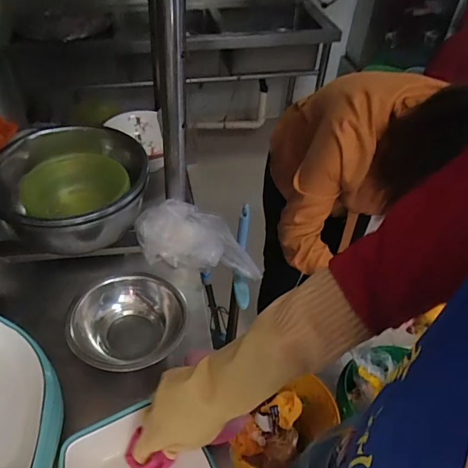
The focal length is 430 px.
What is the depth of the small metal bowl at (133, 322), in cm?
64.2
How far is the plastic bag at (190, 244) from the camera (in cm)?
80.1
